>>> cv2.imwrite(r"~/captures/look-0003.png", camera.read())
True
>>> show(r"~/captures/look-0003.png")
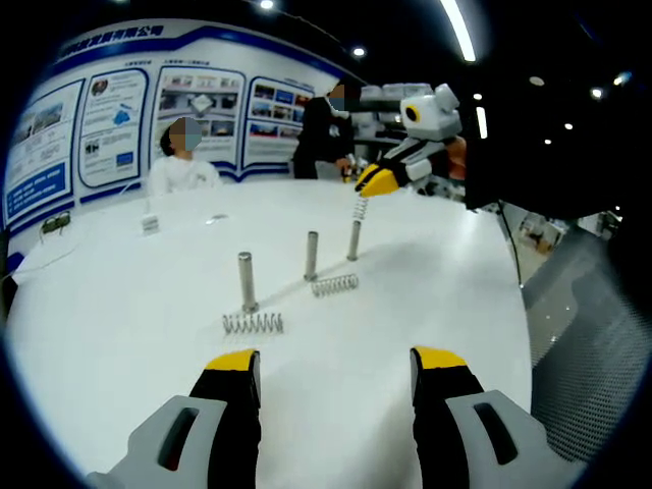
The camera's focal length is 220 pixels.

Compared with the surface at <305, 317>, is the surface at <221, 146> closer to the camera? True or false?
False

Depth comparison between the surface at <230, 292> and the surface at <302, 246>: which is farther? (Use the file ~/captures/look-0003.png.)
The surface at <302, 246>

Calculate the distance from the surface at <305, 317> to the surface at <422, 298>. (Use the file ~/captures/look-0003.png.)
140 mm

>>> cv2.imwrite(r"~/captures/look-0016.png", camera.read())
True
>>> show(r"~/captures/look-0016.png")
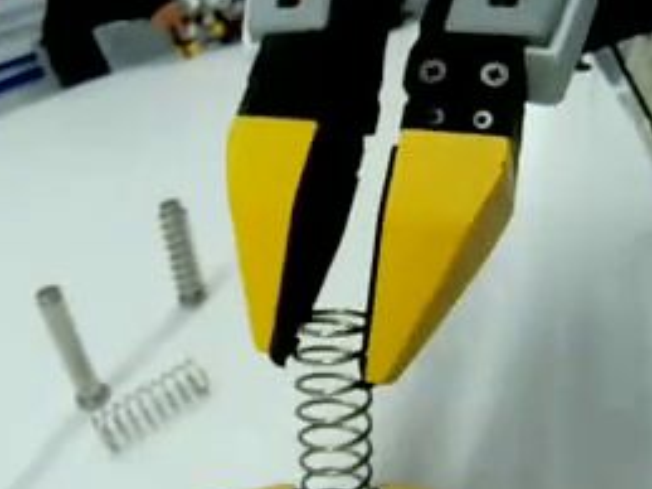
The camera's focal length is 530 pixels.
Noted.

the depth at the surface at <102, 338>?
259 mm

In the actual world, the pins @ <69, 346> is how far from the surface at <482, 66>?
188 mm

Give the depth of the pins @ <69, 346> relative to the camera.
200 mm

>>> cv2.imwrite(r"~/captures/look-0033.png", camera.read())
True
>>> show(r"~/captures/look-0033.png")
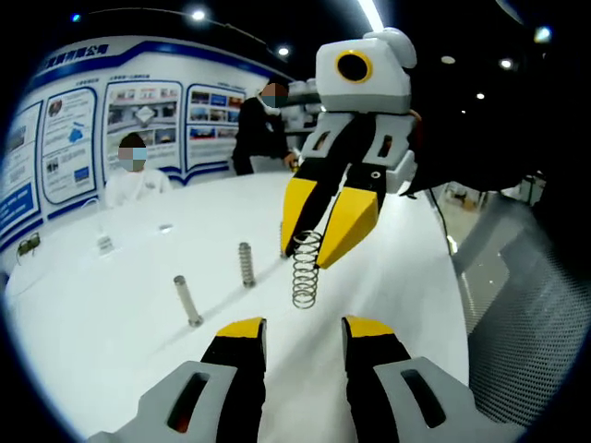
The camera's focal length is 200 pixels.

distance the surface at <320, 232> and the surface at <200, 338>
308 mm

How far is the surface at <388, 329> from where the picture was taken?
80 mm

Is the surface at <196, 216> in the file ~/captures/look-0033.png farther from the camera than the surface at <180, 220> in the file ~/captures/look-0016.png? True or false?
True

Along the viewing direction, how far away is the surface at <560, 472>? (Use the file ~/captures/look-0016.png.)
162 mm

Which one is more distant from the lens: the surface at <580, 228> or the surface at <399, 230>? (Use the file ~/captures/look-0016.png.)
The surface at <580, 228>

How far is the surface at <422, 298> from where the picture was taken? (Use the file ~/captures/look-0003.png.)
238 mm

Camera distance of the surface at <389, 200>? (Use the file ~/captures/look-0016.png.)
91 mm

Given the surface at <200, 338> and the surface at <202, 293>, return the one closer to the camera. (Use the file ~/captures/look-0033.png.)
The surface at <200, 338>

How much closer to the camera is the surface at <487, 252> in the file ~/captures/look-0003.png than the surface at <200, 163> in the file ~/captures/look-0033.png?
1669 mm

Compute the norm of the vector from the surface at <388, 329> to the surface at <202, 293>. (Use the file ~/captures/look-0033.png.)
214 mm

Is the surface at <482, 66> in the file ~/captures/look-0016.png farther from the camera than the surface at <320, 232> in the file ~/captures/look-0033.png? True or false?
False

